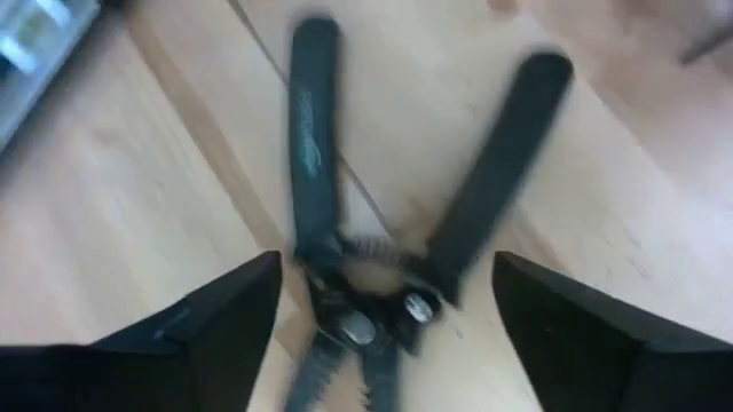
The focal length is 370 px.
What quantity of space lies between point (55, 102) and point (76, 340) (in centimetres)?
10.2

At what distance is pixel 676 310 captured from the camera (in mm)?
124

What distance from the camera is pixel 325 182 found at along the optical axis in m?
0.13

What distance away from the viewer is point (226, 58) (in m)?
0.15

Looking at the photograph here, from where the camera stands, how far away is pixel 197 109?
15.1 centimetres

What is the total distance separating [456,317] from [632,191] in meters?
0.07

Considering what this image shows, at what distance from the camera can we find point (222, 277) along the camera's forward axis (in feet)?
0.28

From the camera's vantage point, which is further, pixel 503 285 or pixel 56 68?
pixel 56 68

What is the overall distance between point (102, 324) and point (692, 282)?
221 millimetres

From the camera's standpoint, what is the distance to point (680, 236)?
0.409 feet

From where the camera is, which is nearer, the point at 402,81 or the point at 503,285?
the point at 503,285

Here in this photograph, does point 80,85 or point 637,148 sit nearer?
point 637,148

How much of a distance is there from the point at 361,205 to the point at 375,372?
60 mm

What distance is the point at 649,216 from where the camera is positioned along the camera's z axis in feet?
0.41

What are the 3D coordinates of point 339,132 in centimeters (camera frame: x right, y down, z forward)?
(-1.0, -2.7, 14.3)

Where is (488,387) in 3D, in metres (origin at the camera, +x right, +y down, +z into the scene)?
(0.044, 0.065, 0.130)

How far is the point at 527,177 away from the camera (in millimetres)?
131

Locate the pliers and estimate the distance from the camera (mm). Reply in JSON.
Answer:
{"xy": [378, 247], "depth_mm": 138}
